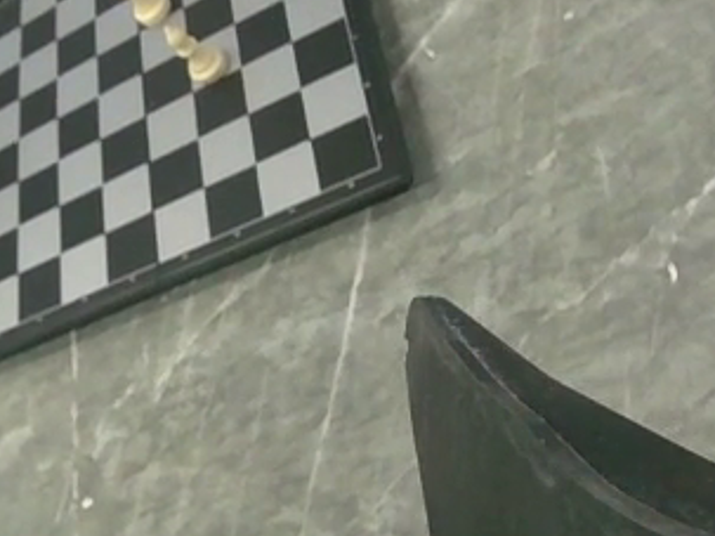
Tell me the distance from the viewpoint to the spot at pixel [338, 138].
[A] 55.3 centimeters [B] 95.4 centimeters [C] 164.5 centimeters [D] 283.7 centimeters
[A]
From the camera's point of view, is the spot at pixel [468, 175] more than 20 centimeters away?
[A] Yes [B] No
[A]
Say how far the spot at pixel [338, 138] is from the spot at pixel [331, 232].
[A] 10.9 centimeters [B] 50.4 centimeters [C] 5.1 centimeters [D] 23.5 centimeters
[C]
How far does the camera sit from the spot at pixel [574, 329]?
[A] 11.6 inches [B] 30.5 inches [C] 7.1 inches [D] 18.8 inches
[D]
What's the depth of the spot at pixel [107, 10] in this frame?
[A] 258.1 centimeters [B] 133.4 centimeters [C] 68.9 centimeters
[C]
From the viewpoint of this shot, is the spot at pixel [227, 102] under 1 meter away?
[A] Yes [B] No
[A]
